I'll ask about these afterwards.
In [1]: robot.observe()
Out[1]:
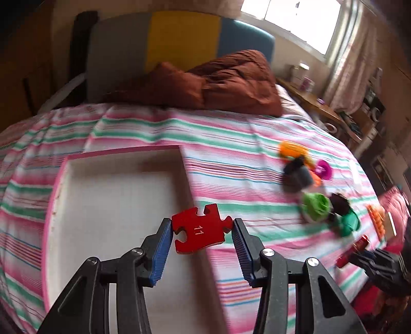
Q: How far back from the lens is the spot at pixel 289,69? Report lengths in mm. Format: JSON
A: {"value_mm": 980}
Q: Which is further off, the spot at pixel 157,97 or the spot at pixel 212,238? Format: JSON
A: {"value": "spot at pixel 157,97"}
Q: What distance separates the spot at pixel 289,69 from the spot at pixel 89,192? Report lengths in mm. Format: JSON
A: {"value_mm": 1576}
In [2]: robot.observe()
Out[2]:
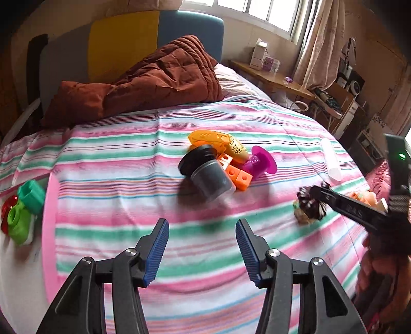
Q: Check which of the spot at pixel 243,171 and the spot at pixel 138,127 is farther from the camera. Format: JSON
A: {"value": "spot at pixel 138,127"}
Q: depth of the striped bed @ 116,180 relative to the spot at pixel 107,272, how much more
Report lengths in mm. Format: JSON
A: {"value_mm": 140}
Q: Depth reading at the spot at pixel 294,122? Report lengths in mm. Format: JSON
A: {"value_mm": 428}
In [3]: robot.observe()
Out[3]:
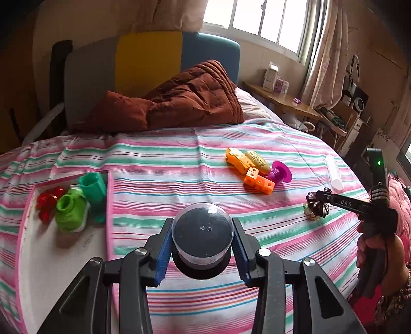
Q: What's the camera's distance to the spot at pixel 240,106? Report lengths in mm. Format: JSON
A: {"value_mm": 505}
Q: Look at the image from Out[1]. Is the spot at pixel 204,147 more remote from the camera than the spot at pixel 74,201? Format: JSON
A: {"value": true}
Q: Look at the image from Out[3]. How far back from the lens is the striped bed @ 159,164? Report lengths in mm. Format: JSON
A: {"value_mm": 303}
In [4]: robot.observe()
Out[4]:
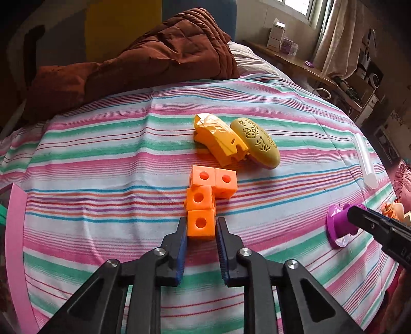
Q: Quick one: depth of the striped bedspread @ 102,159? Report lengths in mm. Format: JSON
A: {"value_mm": 148}
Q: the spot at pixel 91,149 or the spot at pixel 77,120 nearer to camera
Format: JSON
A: {"value": "spot at pixel 91,149"}
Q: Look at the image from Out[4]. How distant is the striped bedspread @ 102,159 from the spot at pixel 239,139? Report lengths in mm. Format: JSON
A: {"value_mm": 150}
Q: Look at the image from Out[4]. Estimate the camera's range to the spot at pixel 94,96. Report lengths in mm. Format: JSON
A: {"value_mm": 196}
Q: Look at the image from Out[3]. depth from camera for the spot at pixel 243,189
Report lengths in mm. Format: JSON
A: {"value_mm": 293}
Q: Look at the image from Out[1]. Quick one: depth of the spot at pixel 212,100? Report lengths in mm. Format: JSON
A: {"value_mm": 348}
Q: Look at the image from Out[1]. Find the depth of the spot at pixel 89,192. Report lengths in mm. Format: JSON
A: {"value_mm": 178}
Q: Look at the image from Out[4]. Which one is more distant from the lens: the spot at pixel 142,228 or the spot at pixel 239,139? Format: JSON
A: {"value": "spot at pixel 239,139"}
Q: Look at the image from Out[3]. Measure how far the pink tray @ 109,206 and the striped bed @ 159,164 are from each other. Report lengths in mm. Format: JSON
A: {"value_mm": 139}
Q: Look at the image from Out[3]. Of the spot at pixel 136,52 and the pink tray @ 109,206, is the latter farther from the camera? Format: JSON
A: {"value": false}
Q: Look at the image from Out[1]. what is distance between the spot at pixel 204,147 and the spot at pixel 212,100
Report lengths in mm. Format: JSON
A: {"value_mm": 154}
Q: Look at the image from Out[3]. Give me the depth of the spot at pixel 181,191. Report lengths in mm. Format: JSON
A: {"value_mm": 264}
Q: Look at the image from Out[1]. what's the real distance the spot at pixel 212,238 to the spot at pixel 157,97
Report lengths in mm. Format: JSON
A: {"value_mm": 329}
